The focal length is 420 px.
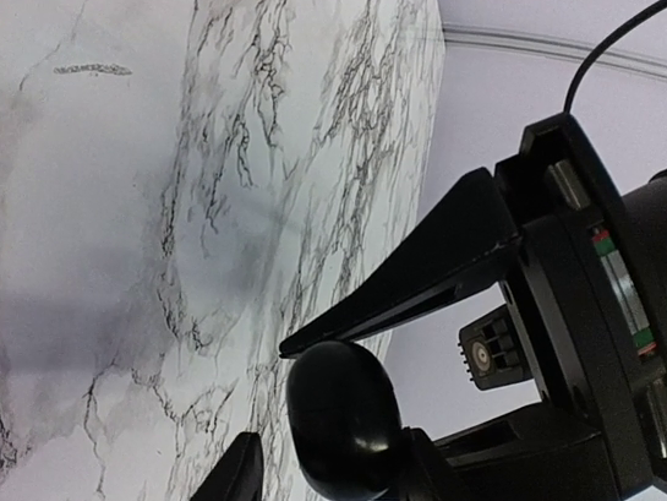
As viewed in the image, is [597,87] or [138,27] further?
[597,87]

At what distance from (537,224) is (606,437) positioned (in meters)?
0.05

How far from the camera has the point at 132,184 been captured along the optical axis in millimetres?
125

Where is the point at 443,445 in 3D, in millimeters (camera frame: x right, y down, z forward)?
(35, 61, 120)

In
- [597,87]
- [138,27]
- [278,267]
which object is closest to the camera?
[138,27]

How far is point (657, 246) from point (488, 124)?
66.5 cm

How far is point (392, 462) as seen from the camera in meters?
0.08

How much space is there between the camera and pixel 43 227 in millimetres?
96

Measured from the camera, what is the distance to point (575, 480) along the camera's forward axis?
72 millimetres

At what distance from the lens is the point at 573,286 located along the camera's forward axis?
0.266 ft

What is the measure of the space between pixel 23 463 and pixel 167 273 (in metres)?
0.09

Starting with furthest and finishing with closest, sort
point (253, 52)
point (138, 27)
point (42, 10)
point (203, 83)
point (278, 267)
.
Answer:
point (278, 267) > point (253, 52) > point (203, 83) > point (138, 27) > point (42, 10)

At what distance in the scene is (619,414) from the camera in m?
0.07

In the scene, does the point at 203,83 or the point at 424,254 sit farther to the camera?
the point at 203,83

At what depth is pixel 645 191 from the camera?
0.10 meters

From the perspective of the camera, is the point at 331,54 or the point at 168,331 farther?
the point at 331,54

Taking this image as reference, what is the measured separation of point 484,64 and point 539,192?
0.71 metres

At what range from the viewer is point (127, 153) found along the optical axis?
121mm

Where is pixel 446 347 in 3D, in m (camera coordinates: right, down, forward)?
(0.179, 0.154, 0.644)

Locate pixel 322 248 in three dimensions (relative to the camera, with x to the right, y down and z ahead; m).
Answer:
(-0.008, -0.002, 0.297)

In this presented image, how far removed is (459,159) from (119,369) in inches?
25.76

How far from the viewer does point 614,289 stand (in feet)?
0.26

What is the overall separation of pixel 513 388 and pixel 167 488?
576 mm
